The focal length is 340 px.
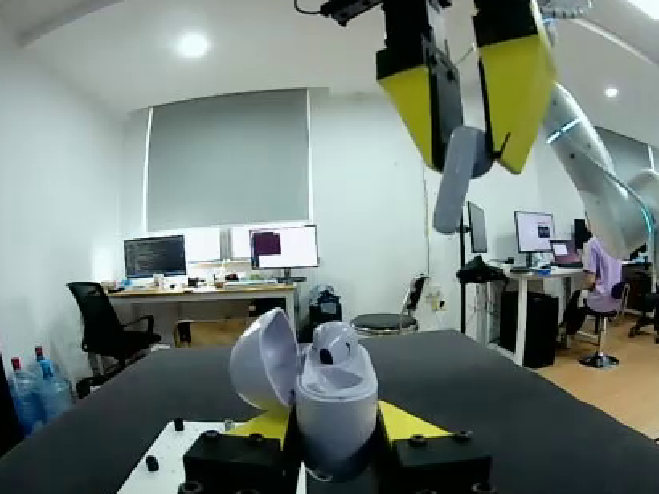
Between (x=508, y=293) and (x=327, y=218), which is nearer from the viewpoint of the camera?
(x=508, y=293)

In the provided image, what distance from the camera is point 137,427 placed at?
1.009ft

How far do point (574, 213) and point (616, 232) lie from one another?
298.2cm

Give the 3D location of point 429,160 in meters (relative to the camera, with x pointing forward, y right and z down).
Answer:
(0.098, 0.030, -0.027)

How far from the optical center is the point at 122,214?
2772 mm

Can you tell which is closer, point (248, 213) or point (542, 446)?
point (542, 446)

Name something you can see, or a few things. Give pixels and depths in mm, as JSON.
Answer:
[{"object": "case", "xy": [331, 396], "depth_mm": 84}]

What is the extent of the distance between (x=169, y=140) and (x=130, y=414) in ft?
9.99

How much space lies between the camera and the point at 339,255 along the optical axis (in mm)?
2807

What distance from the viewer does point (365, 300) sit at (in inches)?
109.93

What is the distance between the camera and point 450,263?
9.405 ft

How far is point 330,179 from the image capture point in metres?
2.85

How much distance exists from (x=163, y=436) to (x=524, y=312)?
229.2 centimetres

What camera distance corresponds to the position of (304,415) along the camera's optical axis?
0.09 meters

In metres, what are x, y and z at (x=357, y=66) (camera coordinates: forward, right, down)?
(2.515, 0.223, -1.494)

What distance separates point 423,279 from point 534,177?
6.593 feet

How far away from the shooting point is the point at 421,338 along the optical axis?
65.8 cm

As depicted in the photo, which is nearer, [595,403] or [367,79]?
[595,403]
